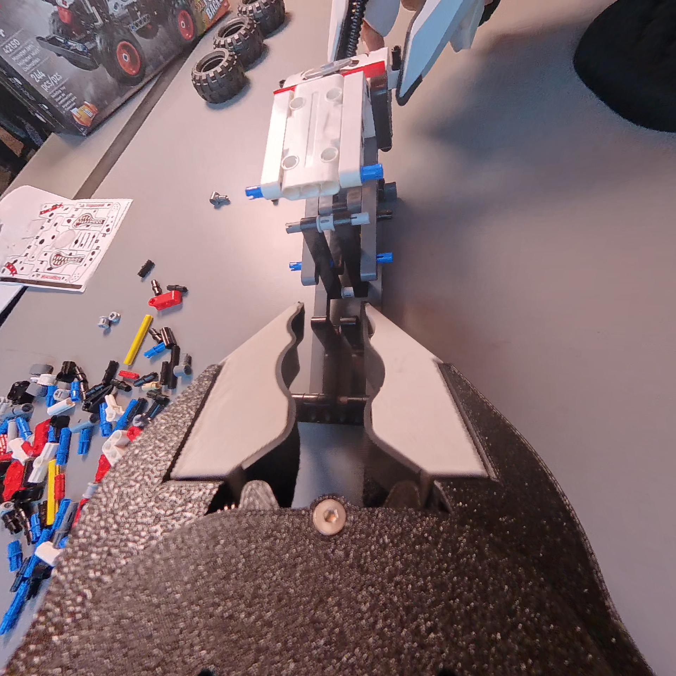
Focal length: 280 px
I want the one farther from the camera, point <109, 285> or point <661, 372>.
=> Point <109, 285>.
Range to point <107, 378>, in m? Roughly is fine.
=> 0.20 meters.
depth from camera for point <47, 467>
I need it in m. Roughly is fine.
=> 0.19 meters.
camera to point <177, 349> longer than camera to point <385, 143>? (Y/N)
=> Y.
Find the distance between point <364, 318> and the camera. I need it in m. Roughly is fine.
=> 0.13 meters.
